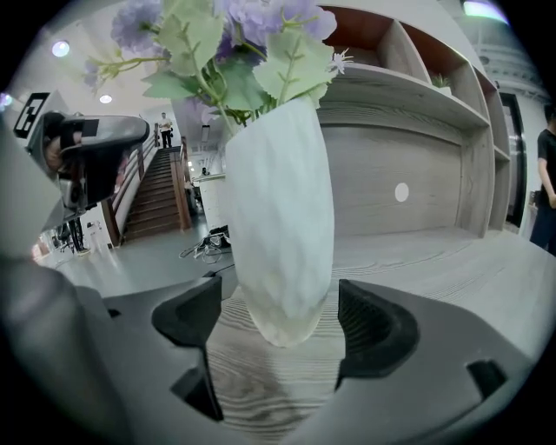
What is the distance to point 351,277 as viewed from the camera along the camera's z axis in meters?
0.190

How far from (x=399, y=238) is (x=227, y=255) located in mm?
1153

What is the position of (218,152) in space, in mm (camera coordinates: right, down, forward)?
(-2194, -2433, 4251)

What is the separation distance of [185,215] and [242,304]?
2.363 meters

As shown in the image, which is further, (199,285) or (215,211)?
(215,211)

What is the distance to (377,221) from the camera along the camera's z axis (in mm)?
301

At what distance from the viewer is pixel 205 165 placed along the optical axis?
14.382 feet

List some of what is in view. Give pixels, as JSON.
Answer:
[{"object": "white ribbed vase", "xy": [278, 227]}]

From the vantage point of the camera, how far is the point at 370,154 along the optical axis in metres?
0.257

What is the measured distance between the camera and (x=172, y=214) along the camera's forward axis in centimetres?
209.0

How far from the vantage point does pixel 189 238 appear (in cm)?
155.3

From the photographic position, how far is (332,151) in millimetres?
271

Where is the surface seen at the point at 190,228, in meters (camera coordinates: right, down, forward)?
(-1.489, 0.153, 1.980)

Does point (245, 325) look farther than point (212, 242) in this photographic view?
No

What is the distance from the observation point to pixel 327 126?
0.253m

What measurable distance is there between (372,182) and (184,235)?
84.39 inches

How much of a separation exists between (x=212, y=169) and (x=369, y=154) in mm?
5274
